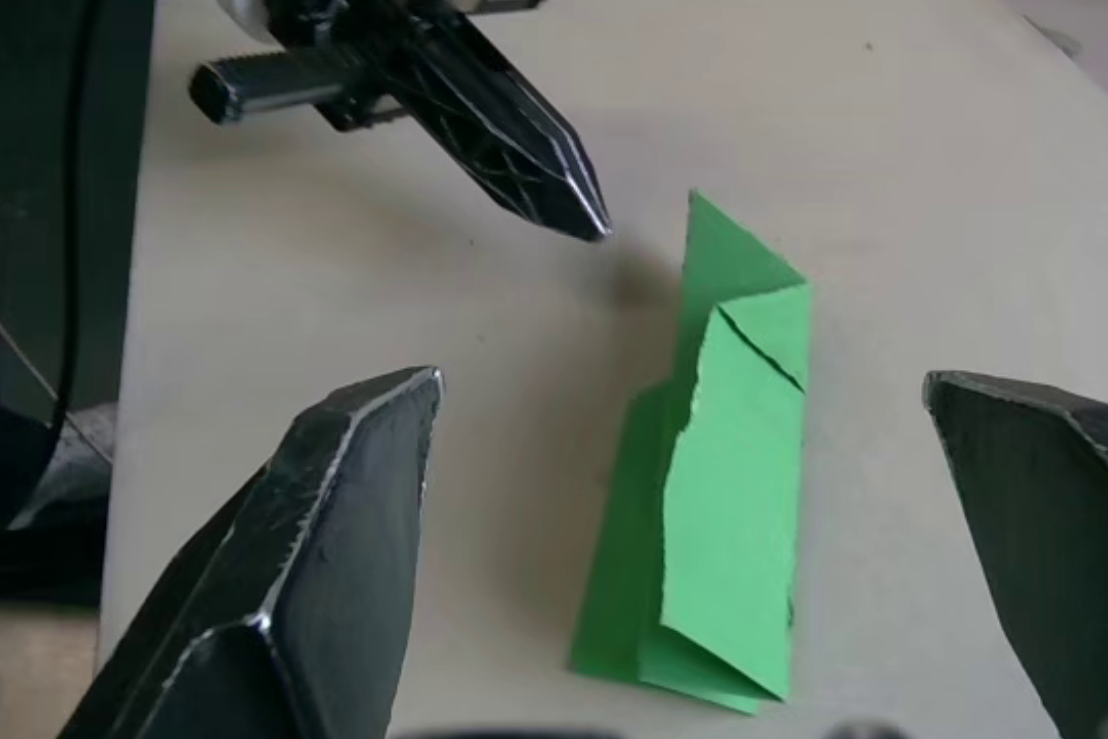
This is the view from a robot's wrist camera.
[request] Can you estimate how wide the paper at [689, 588] actually is? In mm, please.
[reply] 46 mm
[request] Please tell me how long the paper at [689, 588] is. In mm, please.
[reply] 110 mm
[request] For this image, determine the depth of the paper at [689, 588]. In mm, please.
[reply] 156 mm
